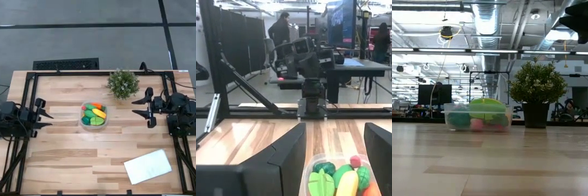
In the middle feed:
how much further does the gripper need to advance to be level with the produce near column 341, row 179
(in centimeters) Just the number.
16.1

Which way to the produce near column 341, row 179 from the tool tip, left or right?
right

wrist camera: gripper needs up or down to point at the produce near column 341, row 179?
down

